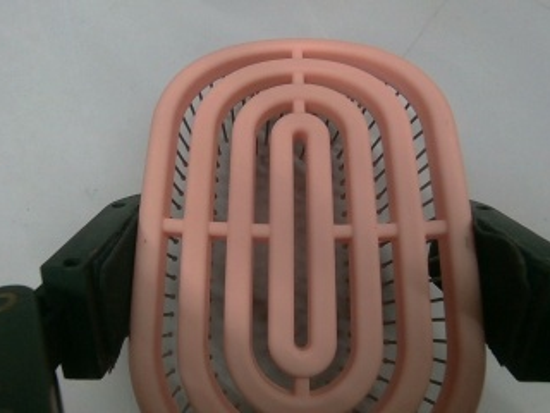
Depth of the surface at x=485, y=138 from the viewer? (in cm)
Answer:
13.2
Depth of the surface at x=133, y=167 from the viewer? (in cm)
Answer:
12.2
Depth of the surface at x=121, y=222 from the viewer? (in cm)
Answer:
7.4
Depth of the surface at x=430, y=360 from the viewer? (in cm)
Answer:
6.9
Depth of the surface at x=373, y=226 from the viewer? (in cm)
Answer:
7.6
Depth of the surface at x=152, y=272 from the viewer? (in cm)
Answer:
7.5
